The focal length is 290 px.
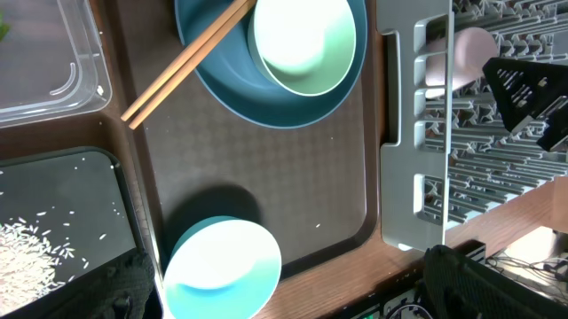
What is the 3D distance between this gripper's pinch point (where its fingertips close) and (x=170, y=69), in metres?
0.182

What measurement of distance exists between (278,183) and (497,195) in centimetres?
36.8

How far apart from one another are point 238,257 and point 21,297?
19.7 centimetres

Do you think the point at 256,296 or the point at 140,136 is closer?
the point at 140,136

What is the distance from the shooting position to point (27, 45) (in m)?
0.223

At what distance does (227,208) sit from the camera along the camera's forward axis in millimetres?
327

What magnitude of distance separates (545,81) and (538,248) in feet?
8.477

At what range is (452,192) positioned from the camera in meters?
0.482

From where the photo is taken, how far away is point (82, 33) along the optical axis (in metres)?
0.235

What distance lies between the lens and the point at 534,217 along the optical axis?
0.731 m

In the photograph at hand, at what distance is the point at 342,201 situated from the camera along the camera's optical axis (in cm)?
40.6

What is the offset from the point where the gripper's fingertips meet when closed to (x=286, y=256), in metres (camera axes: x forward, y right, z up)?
(0.281, 0.001, -0.093)

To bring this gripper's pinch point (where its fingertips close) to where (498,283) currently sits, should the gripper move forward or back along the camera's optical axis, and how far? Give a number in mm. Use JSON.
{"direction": "back", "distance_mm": 29}

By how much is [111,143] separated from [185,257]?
14.1cm

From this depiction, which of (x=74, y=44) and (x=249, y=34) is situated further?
(x=249, y=34)

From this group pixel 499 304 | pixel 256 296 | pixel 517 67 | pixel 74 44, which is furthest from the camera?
pixel 256 296

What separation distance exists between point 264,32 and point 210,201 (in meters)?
0.191

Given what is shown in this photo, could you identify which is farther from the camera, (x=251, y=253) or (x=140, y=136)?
(x=251, y=253)

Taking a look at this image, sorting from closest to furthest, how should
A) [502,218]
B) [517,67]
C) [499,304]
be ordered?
[499,304]
[517,67]
[502,218]

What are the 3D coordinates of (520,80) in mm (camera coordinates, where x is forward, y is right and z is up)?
(266, 219, 75)

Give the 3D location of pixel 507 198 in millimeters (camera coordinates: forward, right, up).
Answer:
(452, 350, -61)

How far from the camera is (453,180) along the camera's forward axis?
0.485 metres

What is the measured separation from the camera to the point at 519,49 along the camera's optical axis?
49.7cm

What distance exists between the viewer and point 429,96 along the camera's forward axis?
35.8cm

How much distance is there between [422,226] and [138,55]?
0.391 meters

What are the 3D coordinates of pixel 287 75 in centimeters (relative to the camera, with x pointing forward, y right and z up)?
(32.6, 0.2, 9.5)

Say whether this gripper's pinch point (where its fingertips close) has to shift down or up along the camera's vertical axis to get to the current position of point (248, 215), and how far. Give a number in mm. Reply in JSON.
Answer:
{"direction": "down", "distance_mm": 32}
